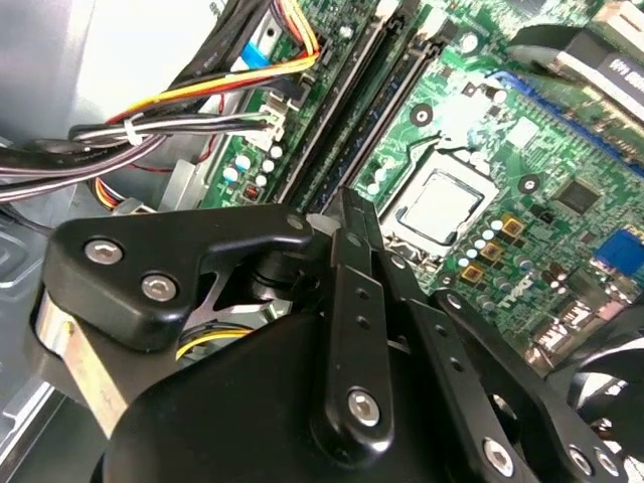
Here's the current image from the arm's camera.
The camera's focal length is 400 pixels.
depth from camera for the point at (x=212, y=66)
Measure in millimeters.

Looks like 148 mm.

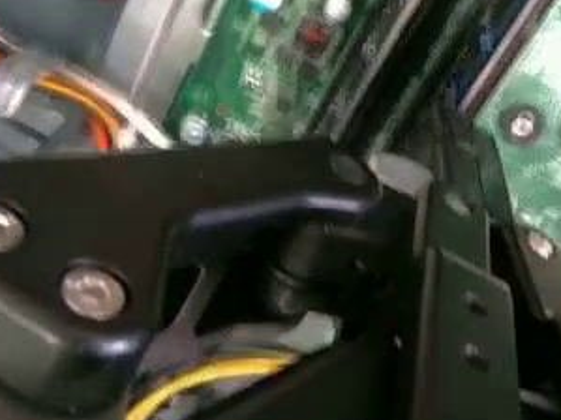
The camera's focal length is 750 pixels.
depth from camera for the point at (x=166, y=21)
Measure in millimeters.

Looks like 194 mm.

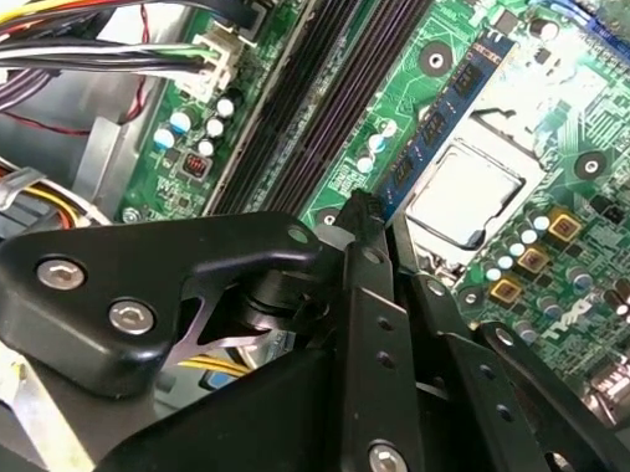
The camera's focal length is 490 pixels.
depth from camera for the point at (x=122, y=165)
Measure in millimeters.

Looks like 214 mm.

